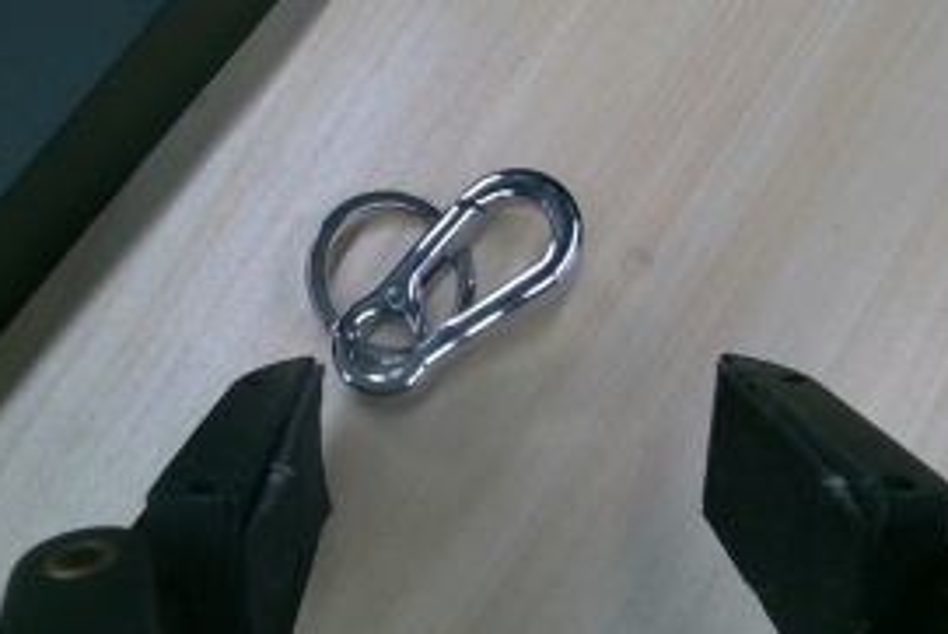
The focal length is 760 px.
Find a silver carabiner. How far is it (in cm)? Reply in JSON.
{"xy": [379, 369], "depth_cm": 12.6}
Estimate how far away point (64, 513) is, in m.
0.126
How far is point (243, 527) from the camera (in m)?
0.071
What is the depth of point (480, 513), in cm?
13.5
